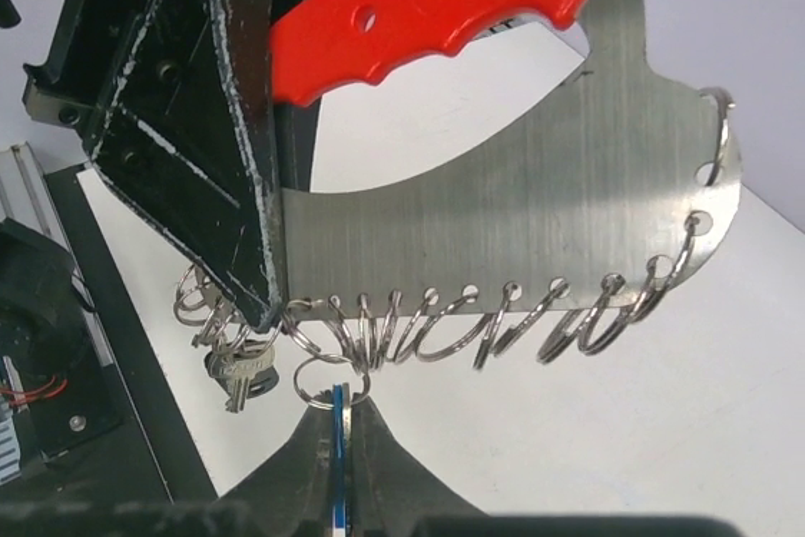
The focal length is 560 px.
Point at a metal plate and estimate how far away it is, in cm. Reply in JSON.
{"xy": [583, 191], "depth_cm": 11.7}
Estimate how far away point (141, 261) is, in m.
0.59
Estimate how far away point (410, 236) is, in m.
0.14
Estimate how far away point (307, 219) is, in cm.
15.9
